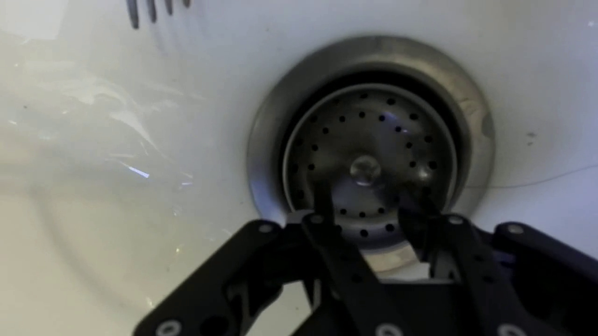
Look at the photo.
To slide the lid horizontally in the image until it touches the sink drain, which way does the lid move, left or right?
Left.
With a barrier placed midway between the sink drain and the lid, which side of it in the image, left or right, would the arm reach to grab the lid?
Right.
